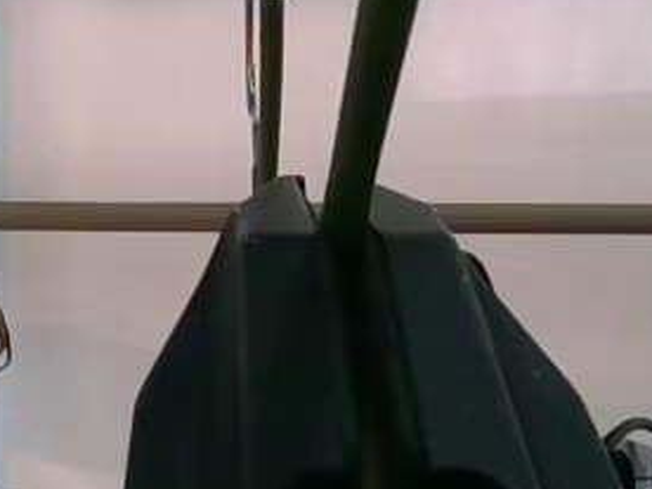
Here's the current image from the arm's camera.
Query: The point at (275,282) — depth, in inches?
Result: about 2.9 in
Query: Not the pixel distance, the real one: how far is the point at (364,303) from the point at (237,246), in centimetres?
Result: about 1.2 cm
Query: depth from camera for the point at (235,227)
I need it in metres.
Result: about 0.079 m
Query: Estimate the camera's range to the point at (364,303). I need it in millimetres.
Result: about 72 mm
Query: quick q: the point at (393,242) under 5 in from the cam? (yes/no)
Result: yes
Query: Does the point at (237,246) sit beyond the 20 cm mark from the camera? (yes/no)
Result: no
